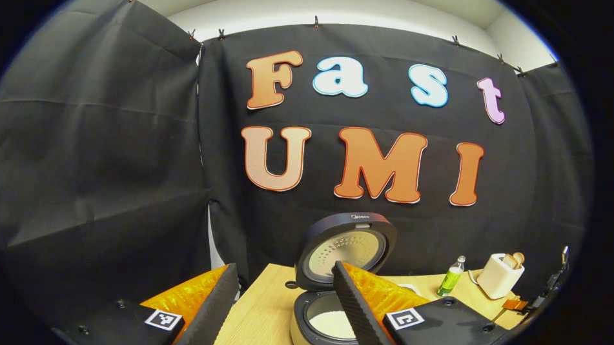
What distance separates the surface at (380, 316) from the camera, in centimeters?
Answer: roughly 7.1 cm
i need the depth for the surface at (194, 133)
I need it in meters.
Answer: roughly 0.932 m
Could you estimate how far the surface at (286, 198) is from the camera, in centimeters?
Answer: roughly 91.5 cm
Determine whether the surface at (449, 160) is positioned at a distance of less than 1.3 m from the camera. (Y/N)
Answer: Y
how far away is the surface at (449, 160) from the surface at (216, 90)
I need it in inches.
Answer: roughly 47.0 in
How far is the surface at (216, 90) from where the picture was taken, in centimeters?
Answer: roughly 94.9 cm
